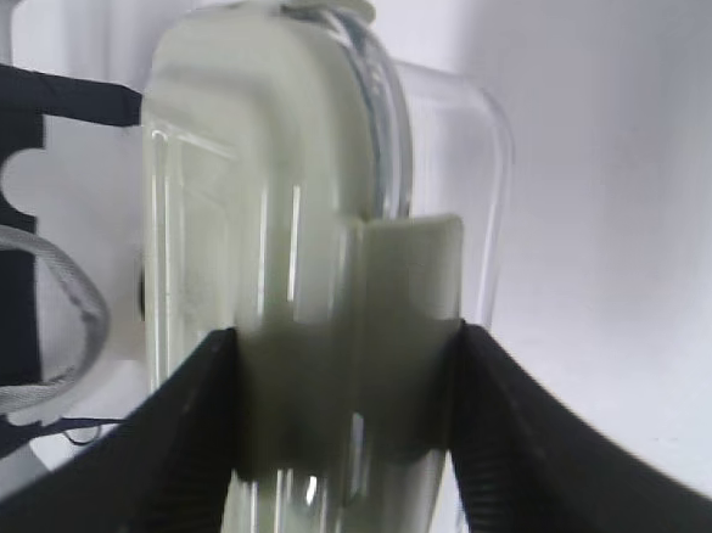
1. When you look at this photo, can you tell me which of the two, pixel <566, 59> or the clip @ <345, 348>, is positioned farther away from the camera that took it?
It's pixel <566, 59>.
2. Give me the depth of pixel <578, 287>. Give it in cm.
About 23.5 centimetres from the camera.
3. Is the separation between pixel <707, 0> and the camera under 42 centimetres?
yep
4. If I drew a straight line from pixel <578, 287> to the clip @ <345, 348>, how long would it be, in cm?
Looks like 16.5 centimetres.
5. I want to know how far pixel <566, 59> is from pixel <627, 79>. Give it in cm.
Close to 2.6 centimetres.
